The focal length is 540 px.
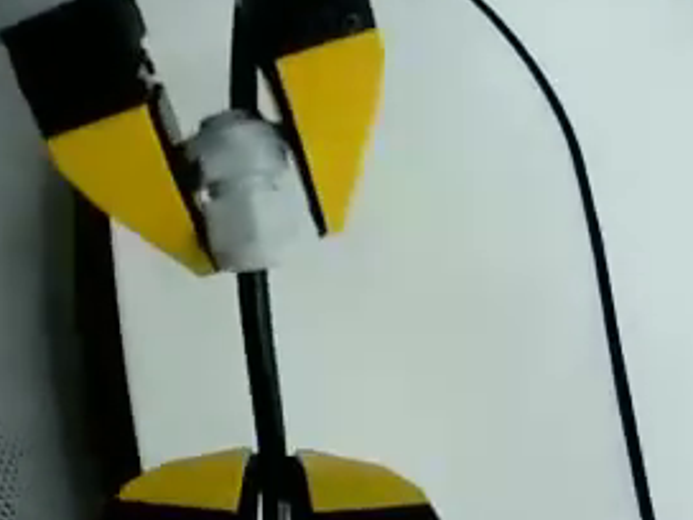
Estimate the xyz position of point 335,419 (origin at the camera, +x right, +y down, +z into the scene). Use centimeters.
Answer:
(-0.4, 6.5, 21.4)

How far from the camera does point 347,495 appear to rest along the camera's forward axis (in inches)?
3.54

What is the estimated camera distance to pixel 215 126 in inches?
3.77

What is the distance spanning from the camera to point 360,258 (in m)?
0.251

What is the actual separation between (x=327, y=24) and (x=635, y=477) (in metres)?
0.295

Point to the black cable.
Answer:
(261, 342)

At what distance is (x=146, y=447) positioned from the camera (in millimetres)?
182

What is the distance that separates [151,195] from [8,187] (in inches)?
6.11

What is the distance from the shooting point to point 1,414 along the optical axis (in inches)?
6.45

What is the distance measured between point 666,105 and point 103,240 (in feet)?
1.675

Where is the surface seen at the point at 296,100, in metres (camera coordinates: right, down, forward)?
(-0.009, -0.028, 0.093)

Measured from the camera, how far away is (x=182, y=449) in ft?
0.613

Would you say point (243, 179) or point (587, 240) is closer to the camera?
point (243, 179)

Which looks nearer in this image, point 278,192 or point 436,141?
point 278,192

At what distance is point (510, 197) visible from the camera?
1.006ft

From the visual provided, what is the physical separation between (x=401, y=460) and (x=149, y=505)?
15.5 cm

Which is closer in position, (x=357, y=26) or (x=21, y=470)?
(x=357, y=26)

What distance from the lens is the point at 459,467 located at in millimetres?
225
